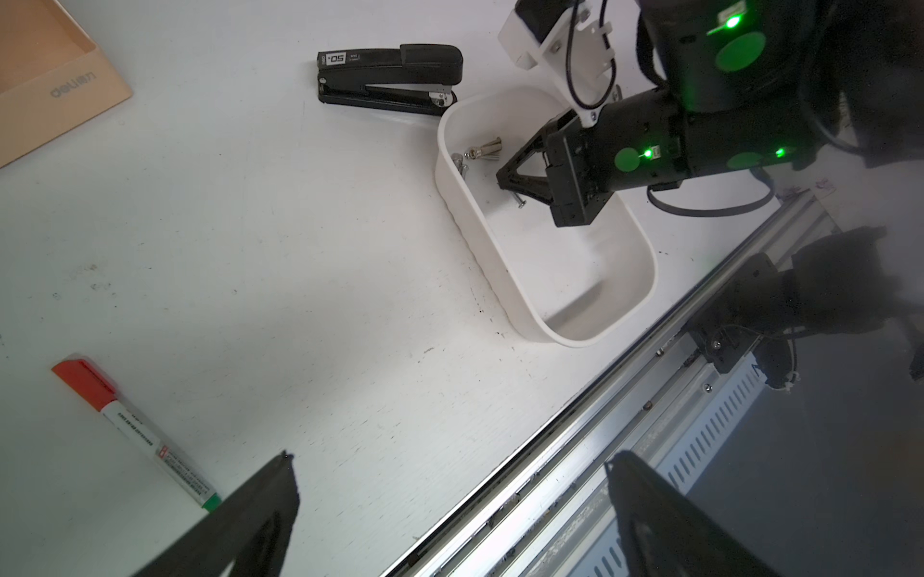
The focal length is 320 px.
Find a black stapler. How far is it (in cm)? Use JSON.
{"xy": [405, 79], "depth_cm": 33.9}
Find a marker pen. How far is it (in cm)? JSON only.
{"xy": [75, 371], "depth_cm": 22.5}
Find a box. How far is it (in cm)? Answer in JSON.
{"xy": [75, 68], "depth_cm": 24.4}
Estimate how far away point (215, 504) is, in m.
0.231
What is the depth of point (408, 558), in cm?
26.0
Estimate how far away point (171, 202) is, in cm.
27.6
